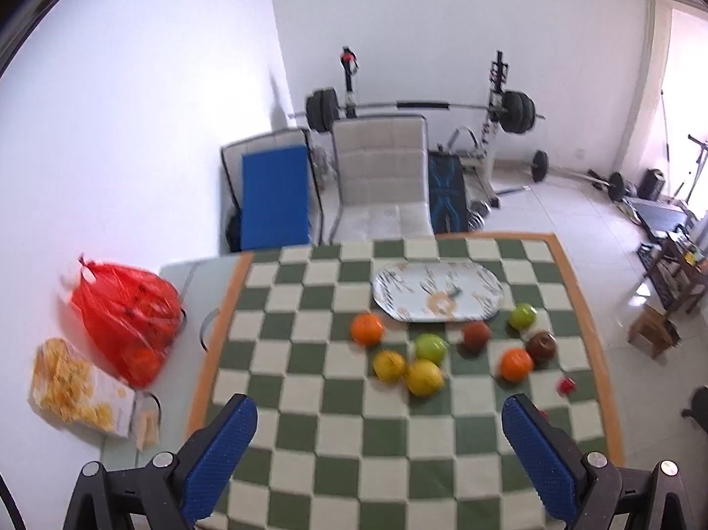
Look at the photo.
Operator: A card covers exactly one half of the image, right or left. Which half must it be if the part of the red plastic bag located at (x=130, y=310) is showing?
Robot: right
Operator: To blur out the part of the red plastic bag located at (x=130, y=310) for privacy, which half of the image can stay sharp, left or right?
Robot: right
